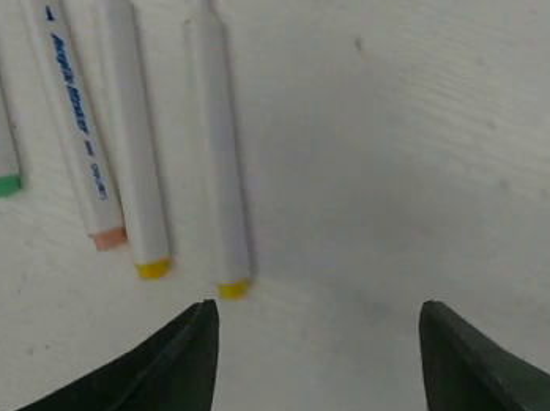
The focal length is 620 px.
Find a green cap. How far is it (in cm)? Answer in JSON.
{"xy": [0, 186], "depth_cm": 20.7}
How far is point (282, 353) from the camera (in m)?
0.219
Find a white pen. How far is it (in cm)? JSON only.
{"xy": [84, 158], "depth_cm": 20.3}
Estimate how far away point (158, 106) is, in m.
0.205
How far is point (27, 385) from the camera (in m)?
0.229
